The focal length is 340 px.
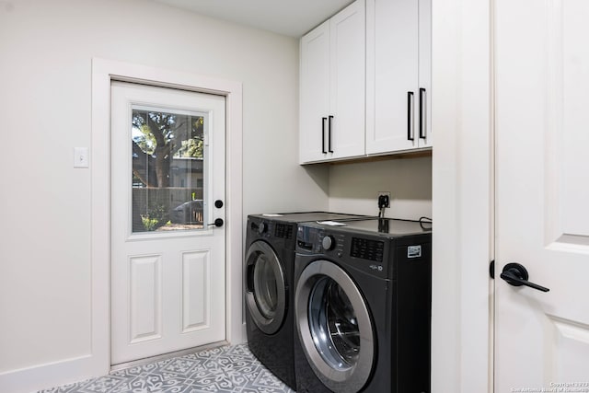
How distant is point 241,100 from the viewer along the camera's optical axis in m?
2.49

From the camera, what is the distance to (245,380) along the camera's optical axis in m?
2.01

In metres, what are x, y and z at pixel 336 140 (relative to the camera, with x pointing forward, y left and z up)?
(2.31, -0.28, 0.38)

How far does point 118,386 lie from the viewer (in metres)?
1.94

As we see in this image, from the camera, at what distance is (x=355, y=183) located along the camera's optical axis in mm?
2617

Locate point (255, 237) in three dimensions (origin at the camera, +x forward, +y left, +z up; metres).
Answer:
(2.25, 0.26, -0.27)

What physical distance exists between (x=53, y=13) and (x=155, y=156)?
95 centimetres

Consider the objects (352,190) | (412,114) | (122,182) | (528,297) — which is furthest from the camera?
(352,190)

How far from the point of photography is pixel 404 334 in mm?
1333

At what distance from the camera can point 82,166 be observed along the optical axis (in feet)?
6.55

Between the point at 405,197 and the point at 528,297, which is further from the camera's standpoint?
the point at 405,197

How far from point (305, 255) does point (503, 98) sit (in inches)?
43.4

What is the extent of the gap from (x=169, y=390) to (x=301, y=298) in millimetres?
921

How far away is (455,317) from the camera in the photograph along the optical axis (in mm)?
1151

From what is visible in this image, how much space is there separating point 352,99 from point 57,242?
1940 mm

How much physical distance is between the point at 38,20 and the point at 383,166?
2.24 m

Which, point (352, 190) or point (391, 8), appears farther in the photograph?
point (352, 190)

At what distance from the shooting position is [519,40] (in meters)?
1.00

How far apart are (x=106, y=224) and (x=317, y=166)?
1.60m

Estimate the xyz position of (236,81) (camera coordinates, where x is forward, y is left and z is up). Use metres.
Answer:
(2.47, 0.42, 0.83)

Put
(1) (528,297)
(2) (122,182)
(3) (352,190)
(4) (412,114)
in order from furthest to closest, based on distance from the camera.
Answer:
(3) (352,190) → (2) (122,182) → (4) (412,114) → (1) (528,297)

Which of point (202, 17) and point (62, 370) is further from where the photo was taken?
point (202, 17)

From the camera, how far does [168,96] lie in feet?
7.57
